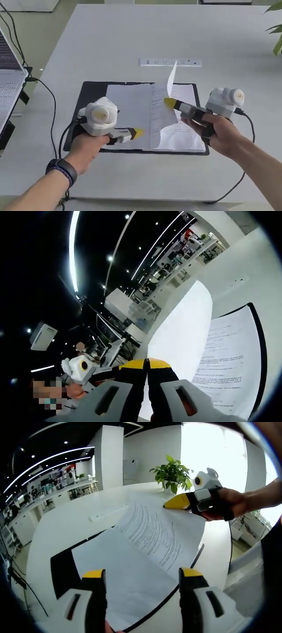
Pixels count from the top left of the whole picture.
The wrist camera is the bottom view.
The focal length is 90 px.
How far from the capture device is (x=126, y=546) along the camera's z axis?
275 mm

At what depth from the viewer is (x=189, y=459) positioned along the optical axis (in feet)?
5.461

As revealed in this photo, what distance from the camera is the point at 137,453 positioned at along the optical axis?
2439 mm

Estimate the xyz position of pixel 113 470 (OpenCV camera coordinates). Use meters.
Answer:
(-0.869, -1.746, 2.331)

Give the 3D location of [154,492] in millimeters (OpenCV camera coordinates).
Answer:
(119, -331, 826)

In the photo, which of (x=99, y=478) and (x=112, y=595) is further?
(x=99, y=478)

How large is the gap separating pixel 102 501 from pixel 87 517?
0.748 ft

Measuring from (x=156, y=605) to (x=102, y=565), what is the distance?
0.172 meters

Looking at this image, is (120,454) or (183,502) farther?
(120,454)

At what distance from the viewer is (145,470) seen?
260.5 centimetres

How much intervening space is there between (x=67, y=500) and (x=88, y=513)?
187.4cm

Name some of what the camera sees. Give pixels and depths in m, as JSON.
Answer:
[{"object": "potted plant", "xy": [173, 472], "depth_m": 0.658}]

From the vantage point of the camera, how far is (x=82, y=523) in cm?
38.4

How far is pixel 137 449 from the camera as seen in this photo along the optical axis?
2.351 metres

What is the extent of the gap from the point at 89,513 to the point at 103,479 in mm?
2399

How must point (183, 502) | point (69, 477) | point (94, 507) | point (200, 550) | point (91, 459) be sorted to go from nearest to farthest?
point (183, 502) < point (200, 550) < point (94, 507) < point (69, 477) < point (91, 459)

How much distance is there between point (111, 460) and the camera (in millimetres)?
2108

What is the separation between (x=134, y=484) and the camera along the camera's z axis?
1122 millimetres
